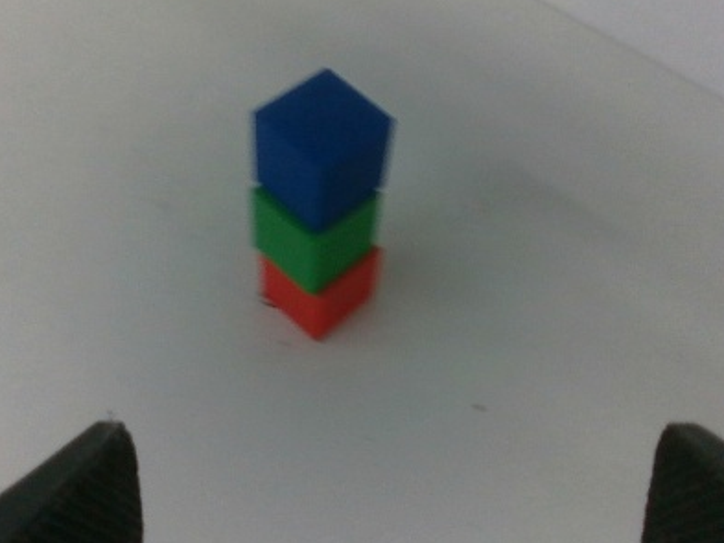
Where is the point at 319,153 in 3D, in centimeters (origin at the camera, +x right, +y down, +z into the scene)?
(-2.0, -5.4, 38.4)

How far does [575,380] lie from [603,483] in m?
0.063

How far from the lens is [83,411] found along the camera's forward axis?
462 millimetres

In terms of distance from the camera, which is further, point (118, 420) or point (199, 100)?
point (199, 100)

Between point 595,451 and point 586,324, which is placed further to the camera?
point 586,324

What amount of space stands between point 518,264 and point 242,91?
235 mm

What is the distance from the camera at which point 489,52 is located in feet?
2.126

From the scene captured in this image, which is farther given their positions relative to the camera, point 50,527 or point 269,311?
point 269,311

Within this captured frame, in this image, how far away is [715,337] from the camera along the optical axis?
527 mm

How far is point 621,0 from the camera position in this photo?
2.097 ft

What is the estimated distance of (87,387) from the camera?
0.469 metres

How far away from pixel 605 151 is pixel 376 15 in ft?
0.683

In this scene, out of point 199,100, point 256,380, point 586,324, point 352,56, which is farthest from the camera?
point 352,56

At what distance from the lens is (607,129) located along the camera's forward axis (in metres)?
0.614

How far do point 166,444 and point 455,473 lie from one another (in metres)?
0.159

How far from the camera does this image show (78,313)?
0.494 m

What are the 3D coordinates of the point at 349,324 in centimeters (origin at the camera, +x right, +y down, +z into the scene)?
(-0.8, 3.2, 50.6)

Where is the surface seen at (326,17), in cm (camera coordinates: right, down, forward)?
(-2.7, -19.9, 65.3)

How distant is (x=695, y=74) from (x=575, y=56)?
89 millimetres

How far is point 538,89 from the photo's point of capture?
630mm

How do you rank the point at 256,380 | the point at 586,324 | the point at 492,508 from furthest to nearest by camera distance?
the point at 586,324
the point at 256,380
the point at 492,508

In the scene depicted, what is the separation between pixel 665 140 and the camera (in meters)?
0.614

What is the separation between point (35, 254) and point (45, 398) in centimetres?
9.8
